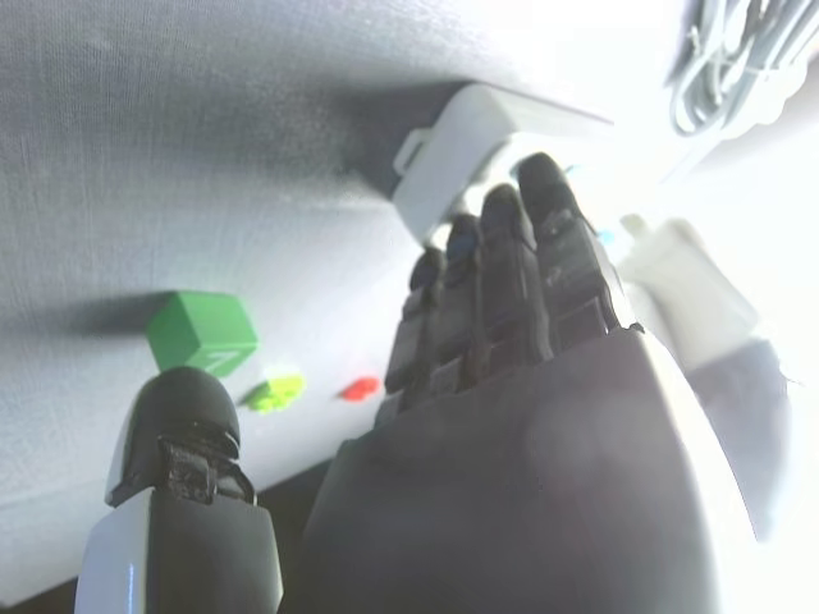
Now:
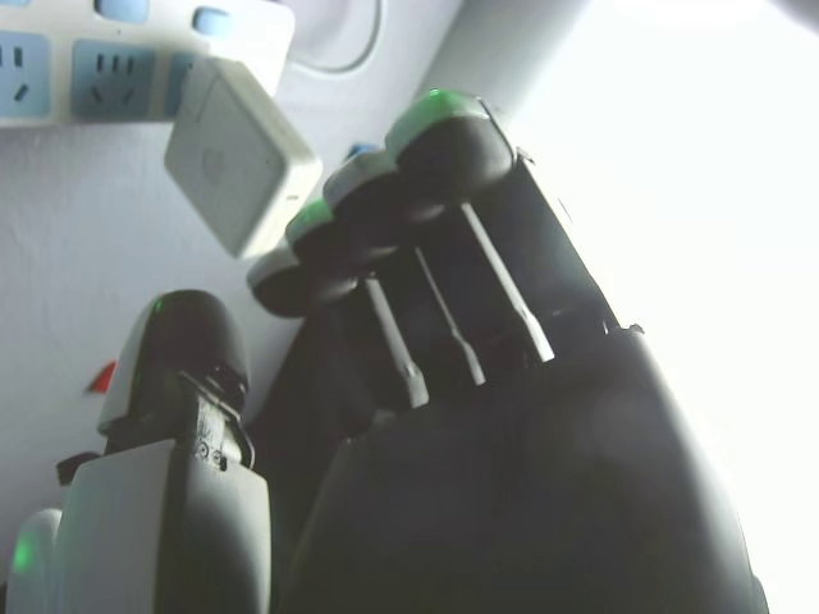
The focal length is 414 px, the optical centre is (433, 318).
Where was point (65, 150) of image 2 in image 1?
hidden
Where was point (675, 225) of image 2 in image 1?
out of view
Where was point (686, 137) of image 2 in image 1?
out of view
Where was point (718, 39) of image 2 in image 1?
out of view
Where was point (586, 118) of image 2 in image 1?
out of view
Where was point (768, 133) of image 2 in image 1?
out of view
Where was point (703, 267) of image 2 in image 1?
out of view
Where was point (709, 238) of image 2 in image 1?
out of view
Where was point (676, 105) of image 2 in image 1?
out of view
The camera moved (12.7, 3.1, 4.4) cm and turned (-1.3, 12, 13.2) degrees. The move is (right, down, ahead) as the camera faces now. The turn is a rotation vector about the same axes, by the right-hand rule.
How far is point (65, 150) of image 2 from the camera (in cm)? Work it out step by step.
Match in image 1: hidden, so can't triangulate
Depth by eye ~ 20.2 cm
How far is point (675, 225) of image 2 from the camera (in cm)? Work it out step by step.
Match in image 1: out of view, so can't triangulate
Depth by eye ~ 48.7 cm
